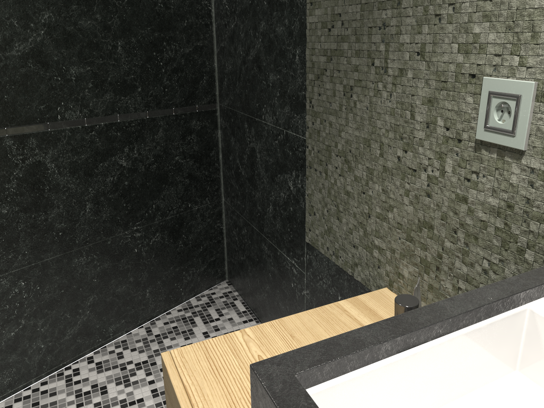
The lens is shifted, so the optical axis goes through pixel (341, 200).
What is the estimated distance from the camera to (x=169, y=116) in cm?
228

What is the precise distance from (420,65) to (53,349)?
6.40ft

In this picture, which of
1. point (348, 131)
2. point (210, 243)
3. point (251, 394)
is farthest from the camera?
point (210, 243)

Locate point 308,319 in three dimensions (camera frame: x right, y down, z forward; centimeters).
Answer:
(-9, 31, 121)

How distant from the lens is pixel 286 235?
1978mm

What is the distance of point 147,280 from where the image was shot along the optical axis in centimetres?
236

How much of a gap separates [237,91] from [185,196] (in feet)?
2.11

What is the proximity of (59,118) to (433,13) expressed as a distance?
155cm

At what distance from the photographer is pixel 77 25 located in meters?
1.83

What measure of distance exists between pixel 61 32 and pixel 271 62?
2.64 feet

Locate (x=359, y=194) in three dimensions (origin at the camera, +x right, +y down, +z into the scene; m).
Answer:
(0.06, -0.02, 1.44)

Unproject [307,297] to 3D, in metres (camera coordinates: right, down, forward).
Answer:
(-0.14, 0.39, 1.89)

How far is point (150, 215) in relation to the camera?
7.54ft

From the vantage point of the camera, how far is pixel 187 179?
8.04 feet

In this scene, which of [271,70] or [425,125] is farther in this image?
[271,70]

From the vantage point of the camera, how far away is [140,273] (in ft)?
7.60

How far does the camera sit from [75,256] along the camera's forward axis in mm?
2010

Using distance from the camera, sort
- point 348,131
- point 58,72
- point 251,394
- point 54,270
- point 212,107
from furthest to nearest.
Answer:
point 212,107
point 54,270
point 58,72
point 348,131
point 251,394

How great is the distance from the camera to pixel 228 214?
2.66 m

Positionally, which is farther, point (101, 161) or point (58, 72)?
point (101, 161)

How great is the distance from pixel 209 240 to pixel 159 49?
1.07 meters

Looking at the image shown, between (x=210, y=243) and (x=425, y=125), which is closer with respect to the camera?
(x=425, y=125)

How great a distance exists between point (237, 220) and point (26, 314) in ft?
3.36
